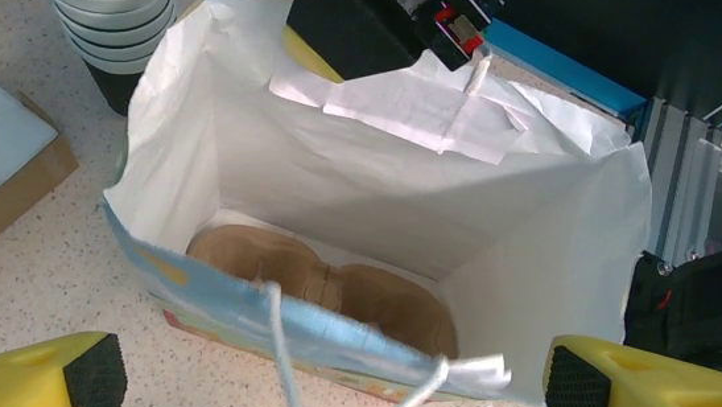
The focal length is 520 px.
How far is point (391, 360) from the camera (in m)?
0.175
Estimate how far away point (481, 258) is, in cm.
37.4
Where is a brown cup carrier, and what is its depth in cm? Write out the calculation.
Location: (371, 296)
Edges: (206, 232), (454, 331)
Apparent size = √((454 - 206)² + (331 - 232)²) = 267 px
Real size ≈ 21.1 cm
Distance from the camera = focal length · real size / apparent size = 520 · 21.1 / 267 = 41.1 cm
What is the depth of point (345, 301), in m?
0.417
